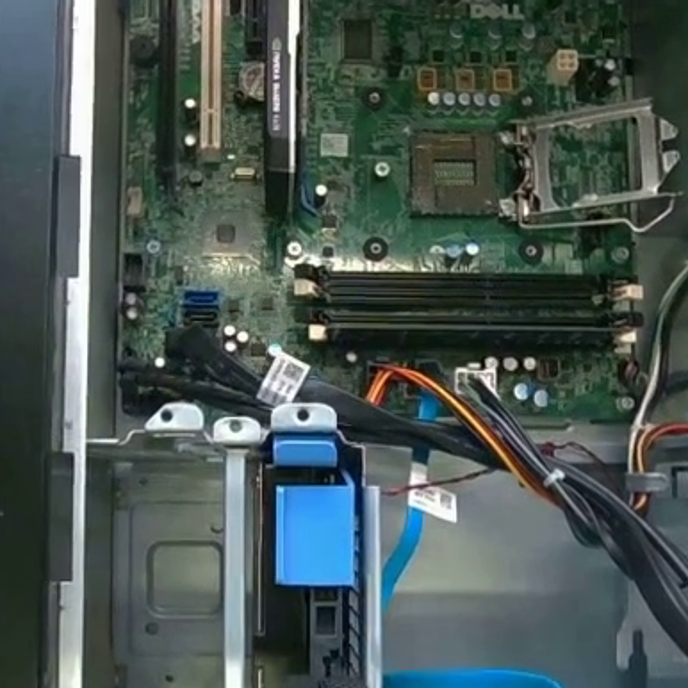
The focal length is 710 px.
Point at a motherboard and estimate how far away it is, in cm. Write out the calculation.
Position in the image: (328, 159)
Endpoints: (125, 210), (617, 210)
Apparent size = 617 − 125 = 492 px
True size ≈ 23.2 cm
Distance = focal length × true size / apparent size = 710 × 23.2 / 492 = 33.5 cm
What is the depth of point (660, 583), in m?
0.23
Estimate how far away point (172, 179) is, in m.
0.33
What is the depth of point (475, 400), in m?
0.30
